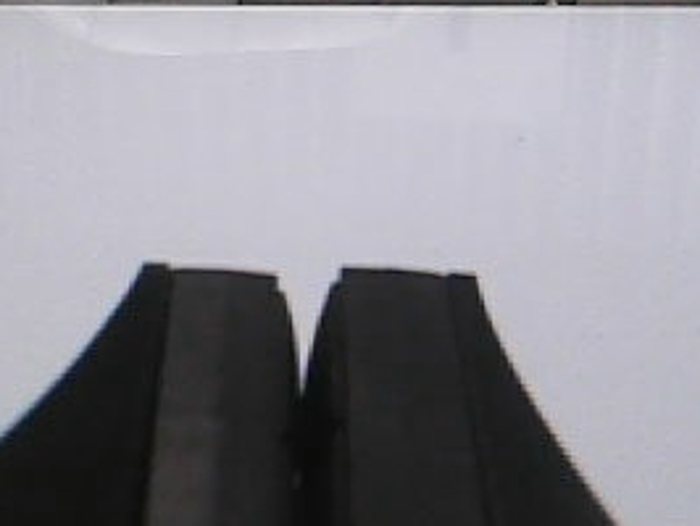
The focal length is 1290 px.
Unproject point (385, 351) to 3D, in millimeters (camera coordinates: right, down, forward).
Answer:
(3, 7, 102)

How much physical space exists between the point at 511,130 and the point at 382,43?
0.157m

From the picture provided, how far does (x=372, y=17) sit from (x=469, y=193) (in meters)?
0.281

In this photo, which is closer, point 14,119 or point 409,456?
point 409,456

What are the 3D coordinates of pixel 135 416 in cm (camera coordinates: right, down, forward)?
(-1.5, 1.1, 9.2)

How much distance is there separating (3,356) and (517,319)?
199mm

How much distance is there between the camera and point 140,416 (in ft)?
0.302

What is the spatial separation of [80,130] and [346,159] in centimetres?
14.6

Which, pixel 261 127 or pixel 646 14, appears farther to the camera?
pixel 646 14

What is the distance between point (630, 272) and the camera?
55.9 cm

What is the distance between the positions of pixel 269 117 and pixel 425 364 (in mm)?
617

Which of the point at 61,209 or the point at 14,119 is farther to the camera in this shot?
the point at 14,119

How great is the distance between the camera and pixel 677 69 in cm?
78.5

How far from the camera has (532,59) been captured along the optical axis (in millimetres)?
797

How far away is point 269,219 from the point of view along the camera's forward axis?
596 millimetres

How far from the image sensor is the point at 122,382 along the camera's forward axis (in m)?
0.096

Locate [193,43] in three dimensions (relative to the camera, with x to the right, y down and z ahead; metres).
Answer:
(-0.100, -0.140, 0.814)

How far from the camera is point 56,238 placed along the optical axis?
57.7 cm

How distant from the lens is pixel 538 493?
0.287 ft

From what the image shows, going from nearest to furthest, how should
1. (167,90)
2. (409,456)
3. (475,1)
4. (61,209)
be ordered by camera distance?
(409,456), (61,209), (167,90), (475,1)

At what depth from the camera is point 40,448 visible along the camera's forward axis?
86mm

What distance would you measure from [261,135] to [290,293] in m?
0.166

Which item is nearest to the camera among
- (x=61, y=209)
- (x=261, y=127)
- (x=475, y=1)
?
(x=61, y=209)
